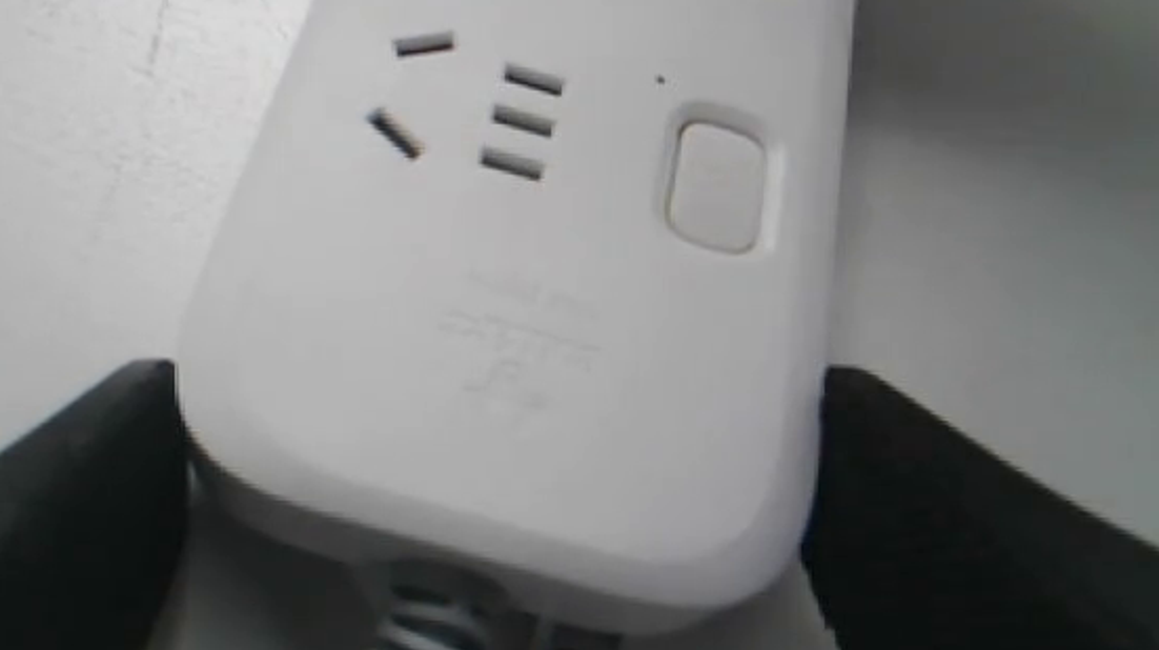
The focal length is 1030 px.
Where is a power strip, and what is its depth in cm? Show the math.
Pixel: (537, 238)
Endpoints: (253, 155), (836, 203)
Apparent span = √((836 - 253)² + (203 - 155)²) = 585 px
Physical span ≈ 6.9 cm
Depth = focal length · physical span / apparent span = 1030 · 6.9 / 585 = 12.1 cm
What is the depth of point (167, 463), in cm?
9.1
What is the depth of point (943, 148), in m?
0.159
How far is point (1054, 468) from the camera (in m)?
0.139
